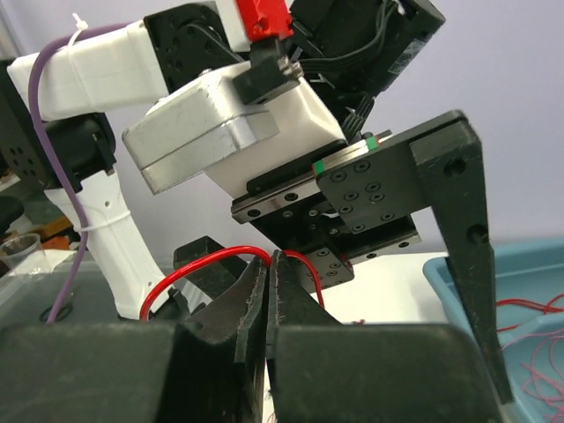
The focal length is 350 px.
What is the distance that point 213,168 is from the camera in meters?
0.152

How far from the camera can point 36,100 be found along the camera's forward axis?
1.004 ft

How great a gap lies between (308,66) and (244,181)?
0.263 feet

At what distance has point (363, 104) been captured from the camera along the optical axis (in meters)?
0.202

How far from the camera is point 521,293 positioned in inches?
21.92

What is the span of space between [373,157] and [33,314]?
77.4 centimetres

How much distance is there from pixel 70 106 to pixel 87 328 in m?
0.331

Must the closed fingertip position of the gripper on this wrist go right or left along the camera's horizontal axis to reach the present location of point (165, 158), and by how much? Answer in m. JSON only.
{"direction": "left", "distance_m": 0.033}

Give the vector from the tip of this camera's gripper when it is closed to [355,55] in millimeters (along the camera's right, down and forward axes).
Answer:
(43, -102, 31)

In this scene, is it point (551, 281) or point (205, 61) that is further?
point (551, 281)

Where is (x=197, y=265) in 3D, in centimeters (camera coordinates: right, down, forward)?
(-3.6, 2.1, 14.4)

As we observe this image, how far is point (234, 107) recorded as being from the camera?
105mm

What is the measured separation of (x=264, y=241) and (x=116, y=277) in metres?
0.376

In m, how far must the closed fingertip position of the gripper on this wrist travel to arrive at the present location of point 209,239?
0.033

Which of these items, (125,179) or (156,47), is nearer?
(156,47)

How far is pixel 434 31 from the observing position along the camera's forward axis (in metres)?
0.173

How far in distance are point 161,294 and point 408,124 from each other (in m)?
0.479

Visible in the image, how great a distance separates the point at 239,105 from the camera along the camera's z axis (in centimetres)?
10.7

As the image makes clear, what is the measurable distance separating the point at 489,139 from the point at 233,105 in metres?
0.621

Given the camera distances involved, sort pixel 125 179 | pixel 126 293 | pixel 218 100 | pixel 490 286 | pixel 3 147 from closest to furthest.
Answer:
1. pixel 218 100
2. pixel 490 286
3. pixel 3 147
4. pixel 126 293
5. pixel 125 179

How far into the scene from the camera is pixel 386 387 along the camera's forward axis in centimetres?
3.0

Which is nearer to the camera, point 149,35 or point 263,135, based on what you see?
point 263,135

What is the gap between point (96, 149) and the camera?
14.82 inches

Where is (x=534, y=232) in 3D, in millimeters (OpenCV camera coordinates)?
(496, 36, 681)

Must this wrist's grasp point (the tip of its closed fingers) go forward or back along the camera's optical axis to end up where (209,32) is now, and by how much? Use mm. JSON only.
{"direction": "forward", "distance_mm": 55}

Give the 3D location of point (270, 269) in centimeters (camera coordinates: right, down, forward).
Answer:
(-0.4, 1.9, 11.9)

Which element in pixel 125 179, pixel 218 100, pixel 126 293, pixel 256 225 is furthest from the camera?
pixel 125 179
